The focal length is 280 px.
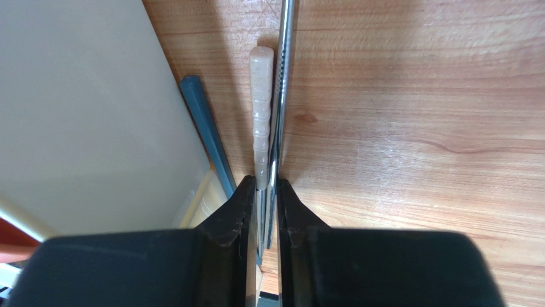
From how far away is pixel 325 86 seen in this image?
0.100m

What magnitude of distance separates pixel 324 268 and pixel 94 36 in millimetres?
81

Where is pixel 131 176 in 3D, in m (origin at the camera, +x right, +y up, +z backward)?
(-0.045, -0.008, -0.089)

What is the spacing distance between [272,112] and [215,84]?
26 mm

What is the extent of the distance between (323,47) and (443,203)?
0.097 metres

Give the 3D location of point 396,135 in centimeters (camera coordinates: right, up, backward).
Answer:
(5.0, 0.7, -10.8)

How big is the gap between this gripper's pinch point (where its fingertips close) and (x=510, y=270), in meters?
0.149

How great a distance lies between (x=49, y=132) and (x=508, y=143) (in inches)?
5.59

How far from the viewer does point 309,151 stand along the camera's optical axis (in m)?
0.127

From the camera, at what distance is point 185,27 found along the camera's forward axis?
9.6 cm

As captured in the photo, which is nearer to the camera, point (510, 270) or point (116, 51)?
point (116, 51)

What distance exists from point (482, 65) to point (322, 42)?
1.89 inches

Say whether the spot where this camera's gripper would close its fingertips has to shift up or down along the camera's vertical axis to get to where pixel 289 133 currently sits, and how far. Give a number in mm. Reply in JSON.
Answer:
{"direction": "up", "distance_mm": 26}

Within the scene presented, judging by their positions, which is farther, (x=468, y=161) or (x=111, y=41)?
(x=468, y=161)

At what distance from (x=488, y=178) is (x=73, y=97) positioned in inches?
5.82

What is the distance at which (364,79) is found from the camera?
9.4 cm

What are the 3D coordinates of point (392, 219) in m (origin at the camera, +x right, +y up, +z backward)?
(0.068, -0.036, -0.150)

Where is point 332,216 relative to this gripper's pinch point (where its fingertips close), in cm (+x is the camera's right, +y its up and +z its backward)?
(3.8, -2.1, -1.3)

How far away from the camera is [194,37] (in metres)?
0.099

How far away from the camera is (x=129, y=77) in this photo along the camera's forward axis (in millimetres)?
86

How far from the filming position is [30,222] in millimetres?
60

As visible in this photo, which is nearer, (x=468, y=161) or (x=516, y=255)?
(x=468, y=161)

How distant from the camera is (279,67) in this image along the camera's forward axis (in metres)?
0.096

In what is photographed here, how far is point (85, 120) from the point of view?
0.233 feet

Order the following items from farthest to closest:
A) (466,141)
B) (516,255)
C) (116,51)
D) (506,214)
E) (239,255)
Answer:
(516,255) → (506,214) → (466,141) → (116,51) → (239,255)

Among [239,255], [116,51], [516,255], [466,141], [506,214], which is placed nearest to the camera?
[239,255]

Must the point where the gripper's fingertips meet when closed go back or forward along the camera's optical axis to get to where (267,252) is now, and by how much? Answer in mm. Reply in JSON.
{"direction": "forward", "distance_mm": 78}
